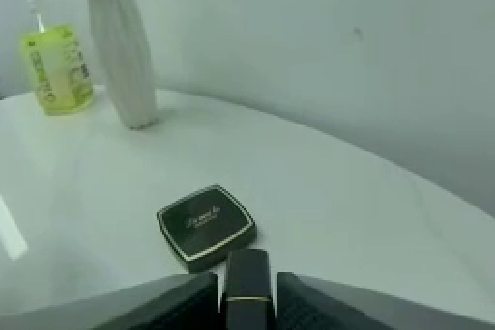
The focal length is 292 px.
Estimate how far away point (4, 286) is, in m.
0.19
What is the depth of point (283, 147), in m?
0.35
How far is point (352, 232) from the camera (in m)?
0.23
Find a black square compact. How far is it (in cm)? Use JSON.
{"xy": [207, 224], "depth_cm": 22.4}
